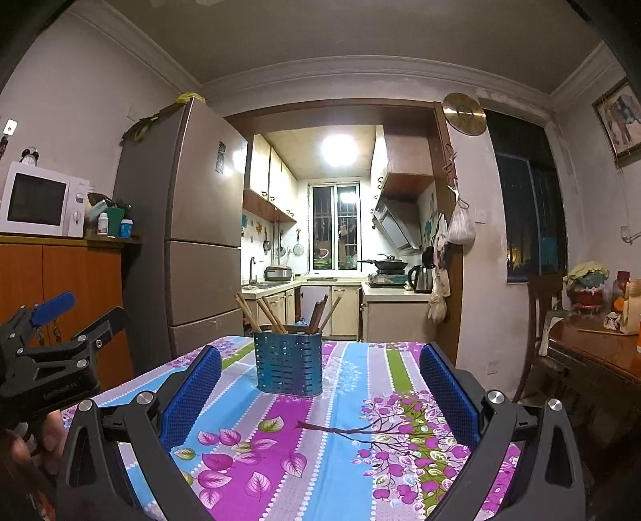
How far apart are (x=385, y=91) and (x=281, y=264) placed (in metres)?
2.772

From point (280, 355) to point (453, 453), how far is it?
0.367 m

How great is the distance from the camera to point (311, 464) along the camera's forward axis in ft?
0.861

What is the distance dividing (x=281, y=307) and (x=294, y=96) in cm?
184.1

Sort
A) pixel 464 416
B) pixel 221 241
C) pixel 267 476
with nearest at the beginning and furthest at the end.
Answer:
pixel 464 416, pixel 267 476, pixel 221 241

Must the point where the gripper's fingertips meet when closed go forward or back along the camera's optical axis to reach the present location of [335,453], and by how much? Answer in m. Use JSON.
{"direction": "forward", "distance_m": 0.156}

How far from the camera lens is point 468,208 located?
4.029ft

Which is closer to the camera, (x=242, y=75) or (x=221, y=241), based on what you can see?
(x=221, y=241)

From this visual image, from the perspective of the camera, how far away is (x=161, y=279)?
859mm

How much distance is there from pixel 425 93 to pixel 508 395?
2263 millimetres

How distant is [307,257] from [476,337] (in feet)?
8.831

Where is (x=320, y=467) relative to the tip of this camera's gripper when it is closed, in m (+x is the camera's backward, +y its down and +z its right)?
(-0.126, 0.223, 0.001)

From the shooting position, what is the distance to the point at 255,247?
302.7 centimetres

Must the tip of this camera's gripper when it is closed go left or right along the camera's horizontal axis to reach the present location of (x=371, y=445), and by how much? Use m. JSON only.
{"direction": "right", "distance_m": 0.076}

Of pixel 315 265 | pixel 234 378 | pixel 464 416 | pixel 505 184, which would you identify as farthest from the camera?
pixel 315 265

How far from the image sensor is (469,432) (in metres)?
0.060

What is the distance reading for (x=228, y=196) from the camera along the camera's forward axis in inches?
47.62

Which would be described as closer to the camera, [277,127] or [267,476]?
[267,476]

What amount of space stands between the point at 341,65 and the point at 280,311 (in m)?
2.172

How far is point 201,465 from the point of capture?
23.2cm

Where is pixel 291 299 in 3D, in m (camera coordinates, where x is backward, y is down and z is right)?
(-2.685, 0.281, -0.309)

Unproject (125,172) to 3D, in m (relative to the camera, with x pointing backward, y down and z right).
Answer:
(-0.954, -0.548, -1.053)

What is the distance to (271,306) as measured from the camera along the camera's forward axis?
2.042 m

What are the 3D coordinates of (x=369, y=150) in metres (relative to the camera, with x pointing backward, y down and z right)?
(-2.556, -1.420, 0.583)

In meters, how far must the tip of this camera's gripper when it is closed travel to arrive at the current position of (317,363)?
0.381

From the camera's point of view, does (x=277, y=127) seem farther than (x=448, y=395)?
Yes

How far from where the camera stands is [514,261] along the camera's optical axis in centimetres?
128.0
